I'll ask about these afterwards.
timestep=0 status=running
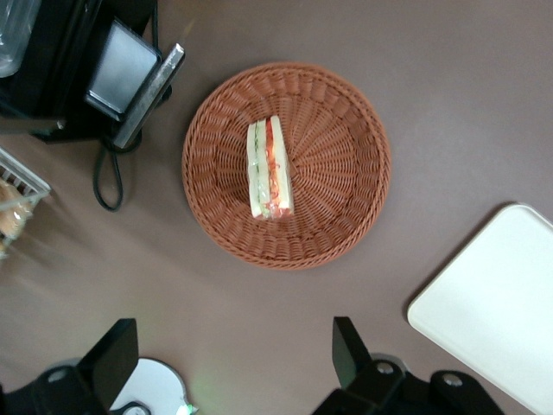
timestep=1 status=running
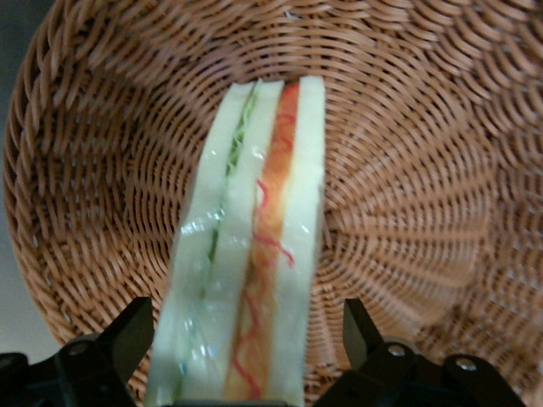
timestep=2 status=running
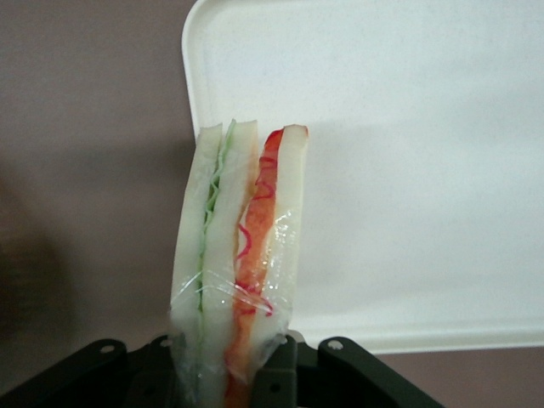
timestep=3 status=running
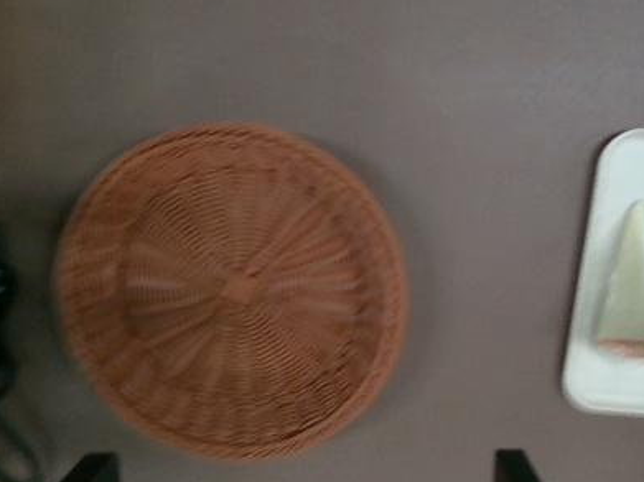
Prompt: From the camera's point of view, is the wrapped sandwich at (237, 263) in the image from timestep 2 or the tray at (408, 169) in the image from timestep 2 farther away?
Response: tray

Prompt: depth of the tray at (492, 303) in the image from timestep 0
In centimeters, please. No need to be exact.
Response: 56

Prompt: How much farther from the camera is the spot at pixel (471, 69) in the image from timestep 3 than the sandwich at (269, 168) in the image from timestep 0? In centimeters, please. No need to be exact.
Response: 11

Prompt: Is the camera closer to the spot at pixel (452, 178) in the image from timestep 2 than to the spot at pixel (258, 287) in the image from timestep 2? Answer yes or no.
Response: No

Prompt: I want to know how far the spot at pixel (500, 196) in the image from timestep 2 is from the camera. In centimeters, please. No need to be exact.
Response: 24

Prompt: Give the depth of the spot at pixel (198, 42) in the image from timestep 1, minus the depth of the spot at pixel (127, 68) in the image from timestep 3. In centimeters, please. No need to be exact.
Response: -41

